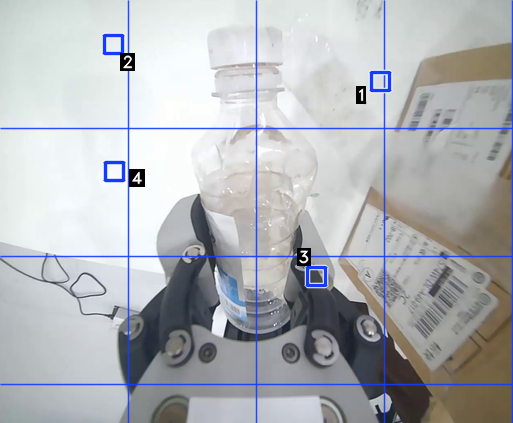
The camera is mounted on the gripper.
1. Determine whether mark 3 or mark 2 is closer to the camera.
mark 3
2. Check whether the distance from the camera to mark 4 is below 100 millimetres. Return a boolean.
false
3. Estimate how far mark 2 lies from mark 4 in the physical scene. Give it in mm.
104 millimetres
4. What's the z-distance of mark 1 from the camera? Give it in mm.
177 millimetres
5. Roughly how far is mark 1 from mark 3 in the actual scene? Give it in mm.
197 millimetres
